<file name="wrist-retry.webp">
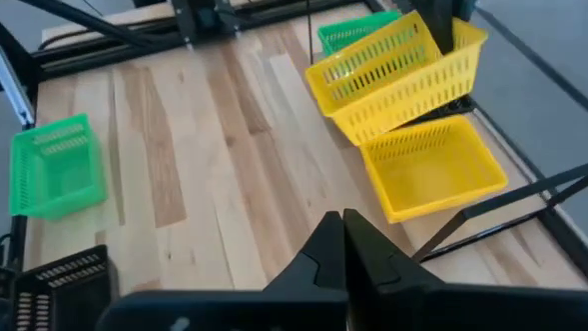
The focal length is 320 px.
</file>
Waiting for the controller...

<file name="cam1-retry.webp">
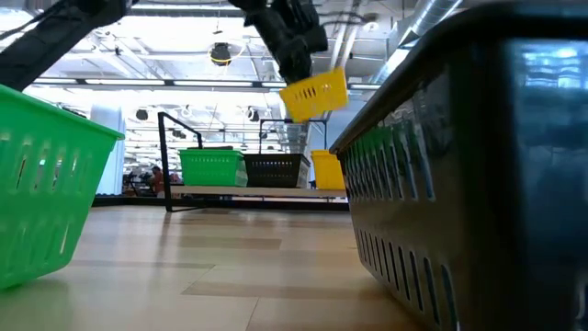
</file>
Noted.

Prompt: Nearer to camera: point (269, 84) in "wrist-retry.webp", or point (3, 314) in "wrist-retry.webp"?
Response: Point (3, 314) in "wrist-retry.webp"

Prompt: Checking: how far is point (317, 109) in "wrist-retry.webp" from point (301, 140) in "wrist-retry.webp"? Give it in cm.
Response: 8 cm

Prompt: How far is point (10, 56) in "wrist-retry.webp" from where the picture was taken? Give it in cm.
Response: 63 cm

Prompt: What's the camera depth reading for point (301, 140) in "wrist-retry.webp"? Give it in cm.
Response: 56 cm

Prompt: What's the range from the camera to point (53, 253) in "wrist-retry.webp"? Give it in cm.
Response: 48 cm

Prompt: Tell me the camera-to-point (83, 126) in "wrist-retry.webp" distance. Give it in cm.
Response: 56 cm

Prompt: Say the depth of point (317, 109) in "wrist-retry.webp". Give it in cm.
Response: 60 cm

